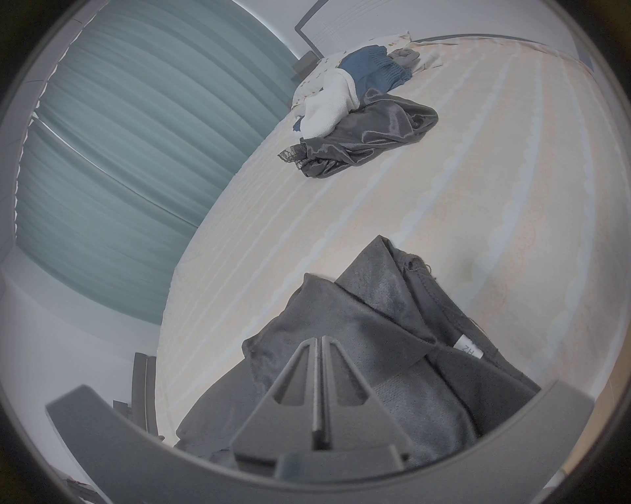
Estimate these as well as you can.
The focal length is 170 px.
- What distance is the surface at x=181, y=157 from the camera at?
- Maybe 102.2 centimeters.
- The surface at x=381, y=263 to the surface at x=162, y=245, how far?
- roughly 191.3 centimeters
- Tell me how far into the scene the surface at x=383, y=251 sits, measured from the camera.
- It's 14.3 centimeters away.
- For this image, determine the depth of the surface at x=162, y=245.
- Maybe 129.5 centimeters.
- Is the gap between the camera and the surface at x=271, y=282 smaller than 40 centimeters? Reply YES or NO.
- YES
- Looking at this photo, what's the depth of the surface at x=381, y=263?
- 14.0 centimeters or so.
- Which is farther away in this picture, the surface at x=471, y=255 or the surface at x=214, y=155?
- Farther: the surface at x=214, y=155
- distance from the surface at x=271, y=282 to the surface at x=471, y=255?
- approx 23.8 centimeters
